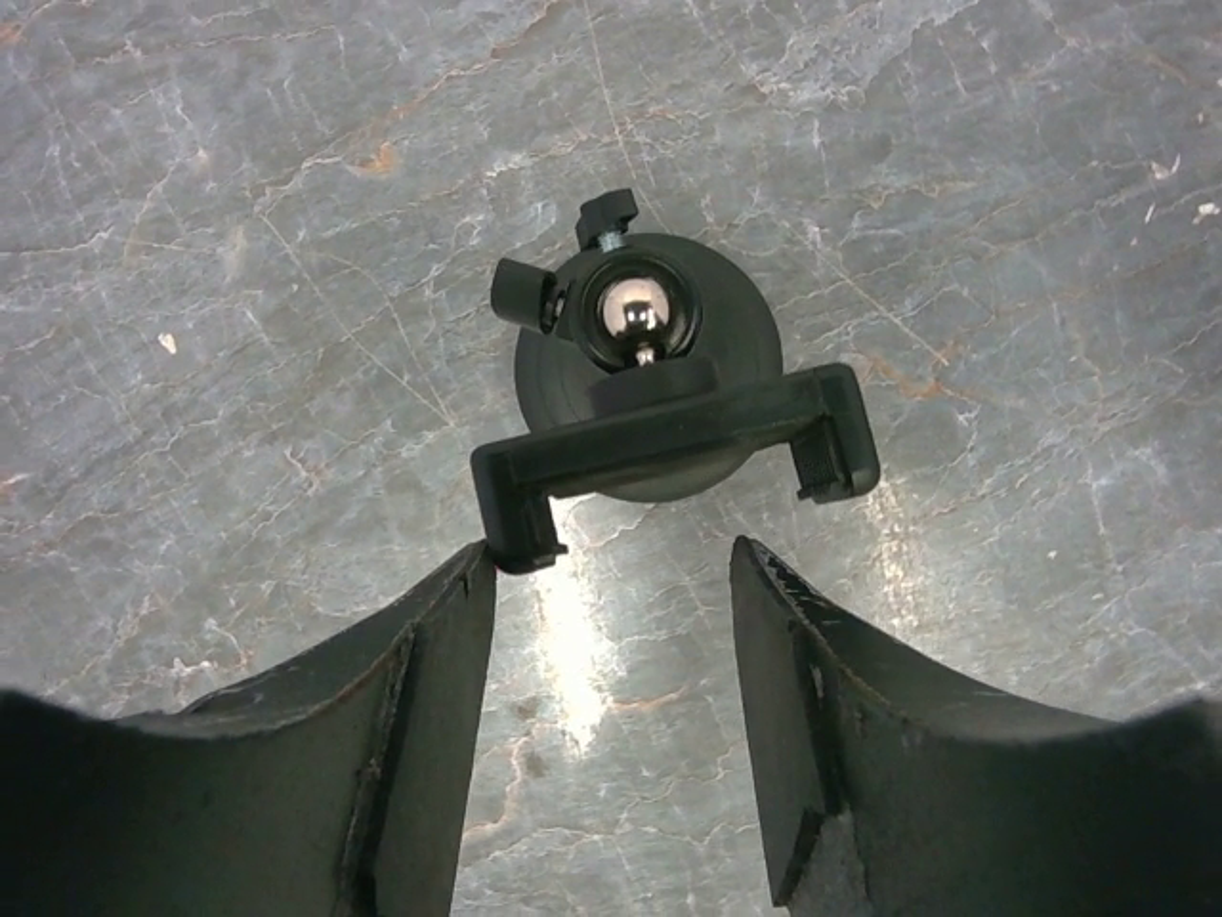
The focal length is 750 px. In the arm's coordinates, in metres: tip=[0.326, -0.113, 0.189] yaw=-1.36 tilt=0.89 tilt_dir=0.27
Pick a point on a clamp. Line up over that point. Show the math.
Clamp: at (673, 446)
Where the gripper would land: (648, 506)
Gap right in the image ~ 0.012 m
Gap up in the image ~ 0.021 m
Image right, in the arm's axes = (cos(yaw), sin(yaw)) = (cos(-1.36), sin(-1.36)) = (0.209, -0.978)
Image up, in the arm's axes = (-sin(yaw), cos(yaw)) = (0.978, 0.209)
Move = gap right * image right + gap up * image up = 0.012 * (0.209, -0.978) + 0.021 * (0.978, 0.209) = (0.023, -0.007) m
Target = tip + move = (0.326, -0.113) + (0.023, -0.007) = (0.349, -0.120) m
Distance to move = sqrt(0.023**2 + (-0.007)**2) = 0.024 m
Already lined up (within 0.02 m)? 0.024 >= 0.02, so no
